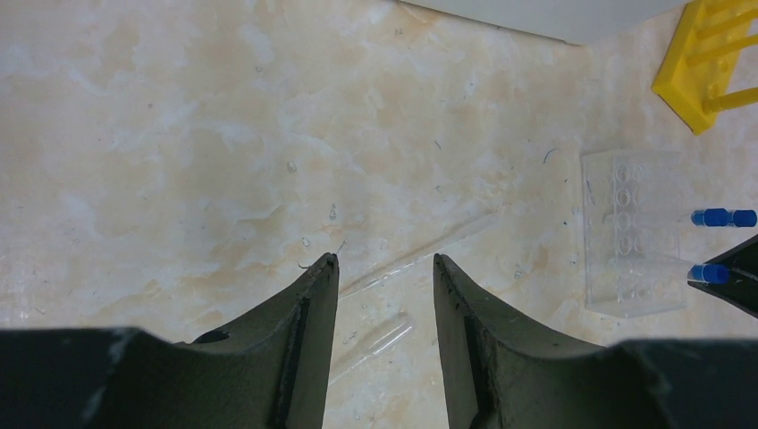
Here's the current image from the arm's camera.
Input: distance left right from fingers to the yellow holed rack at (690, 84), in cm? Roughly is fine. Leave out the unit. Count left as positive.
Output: -29
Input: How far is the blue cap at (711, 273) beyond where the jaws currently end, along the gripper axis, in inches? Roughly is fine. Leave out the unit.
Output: 2
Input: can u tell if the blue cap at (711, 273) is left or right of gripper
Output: right
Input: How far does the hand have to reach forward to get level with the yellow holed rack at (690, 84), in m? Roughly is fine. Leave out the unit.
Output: 0.25
